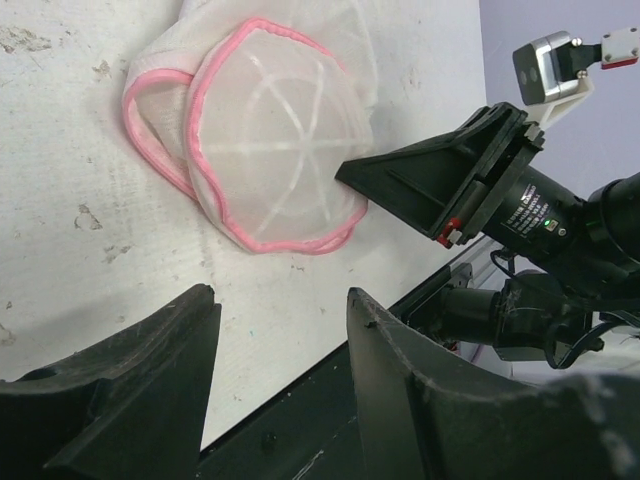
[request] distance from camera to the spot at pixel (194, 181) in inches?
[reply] 9.1 in
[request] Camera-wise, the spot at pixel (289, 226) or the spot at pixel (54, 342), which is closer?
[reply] the spot at pixel (54, 342)
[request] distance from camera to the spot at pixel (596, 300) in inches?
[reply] 12.3 in
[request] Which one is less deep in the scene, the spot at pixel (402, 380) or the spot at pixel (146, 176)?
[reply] the spot at pixel (402, 380)
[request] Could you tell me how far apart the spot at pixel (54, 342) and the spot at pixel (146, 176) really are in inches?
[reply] 3.6 in
